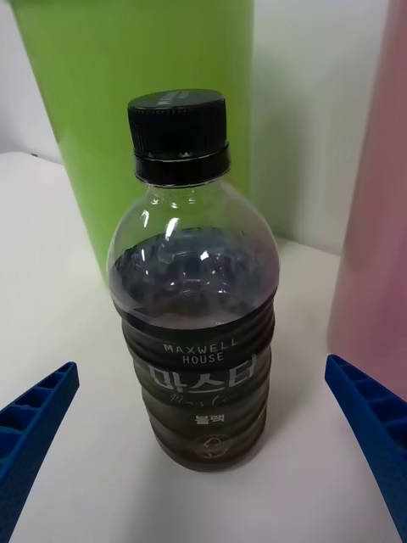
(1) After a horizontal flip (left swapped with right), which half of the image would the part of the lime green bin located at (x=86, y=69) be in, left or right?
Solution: right
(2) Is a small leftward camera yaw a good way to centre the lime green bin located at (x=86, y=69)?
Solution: yes
